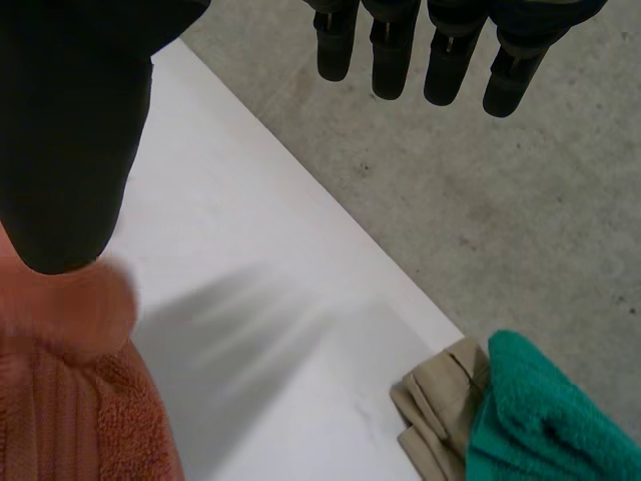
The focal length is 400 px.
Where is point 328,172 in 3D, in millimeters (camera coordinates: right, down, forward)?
(19, -113, 698)

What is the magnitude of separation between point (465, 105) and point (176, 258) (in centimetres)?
50.4

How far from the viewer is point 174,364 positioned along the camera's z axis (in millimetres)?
226

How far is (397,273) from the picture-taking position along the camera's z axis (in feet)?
2.119

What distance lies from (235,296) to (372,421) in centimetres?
14.6

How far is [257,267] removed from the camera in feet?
1.171

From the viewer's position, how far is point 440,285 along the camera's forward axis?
0.662m

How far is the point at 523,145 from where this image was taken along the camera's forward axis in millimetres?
584

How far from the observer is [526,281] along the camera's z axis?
2.012 ft

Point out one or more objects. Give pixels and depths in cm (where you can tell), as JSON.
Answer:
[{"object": "beige cloth", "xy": [436, 406], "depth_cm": 31.5}, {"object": "orange towel", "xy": [70, 411]}]

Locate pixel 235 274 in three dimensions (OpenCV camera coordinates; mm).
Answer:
(-67, 30, 326)

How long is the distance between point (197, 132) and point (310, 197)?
19.8 centimetres

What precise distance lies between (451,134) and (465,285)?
243mm

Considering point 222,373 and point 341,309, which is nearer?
point 222,373

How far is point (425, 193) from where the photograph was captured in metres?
0.646

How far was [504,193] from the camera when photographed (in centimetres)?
60.4

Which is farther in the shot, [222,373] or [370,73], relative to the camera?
[370,73]

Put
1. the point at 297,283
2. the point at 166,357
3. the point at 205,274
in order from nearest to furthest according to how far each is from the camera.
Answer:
the point at 166,357, the point at 205,274, the point at 297,283
